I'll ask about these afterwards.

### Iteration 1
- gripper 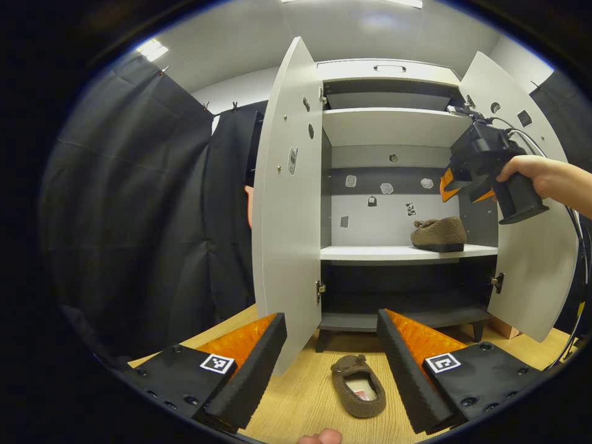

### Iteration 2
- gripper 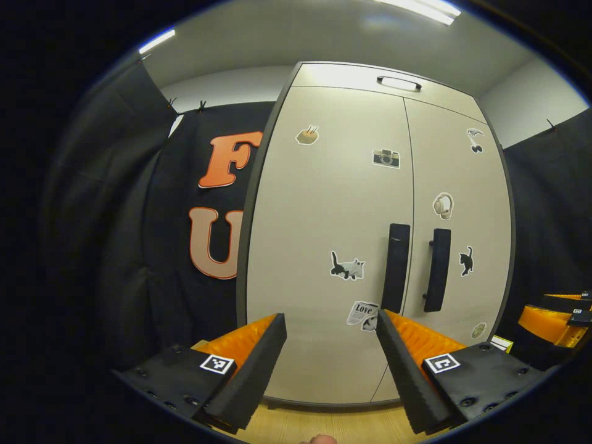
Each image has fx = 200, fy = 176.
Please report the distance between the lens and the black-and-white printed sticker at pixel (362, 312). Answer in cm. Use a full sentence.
Judging by eye, the black-and-white printed sticker at pixel (362, 312) is 26.2 centimeters from the camera.
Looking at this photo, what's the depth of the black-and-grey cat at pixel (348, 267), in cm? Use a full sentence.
The camera sees the black-and-grey cat at pixel (348, 267) at a depth of 27.7 centimeters.
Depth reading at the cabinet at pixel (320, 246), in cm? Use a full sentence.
From where the picture was taken, the cabinet at pixel (320, 246) is about 29.0 centimeters away.
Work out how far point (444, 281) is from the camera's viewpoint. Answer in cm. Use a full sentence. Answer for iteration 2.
The z-distance from the camera to point (444, 281) is 21.8 centimeters.
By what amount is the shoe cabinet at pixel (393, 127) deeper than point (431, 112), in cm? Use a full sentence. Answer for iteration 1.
The offset in depth of the shoe cabinet at pixel (393, 127) relative to point (431, 112) is 13.8 centimeters.
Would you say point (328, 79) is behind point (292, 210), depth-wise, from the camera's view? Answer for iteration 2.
yep
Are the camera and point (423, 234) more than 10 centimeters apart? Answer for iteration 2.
yep
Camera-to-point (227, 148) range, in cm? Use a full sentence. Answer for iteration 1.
Point (227, 148) has a depth from the camera of 108.4 centimeters.
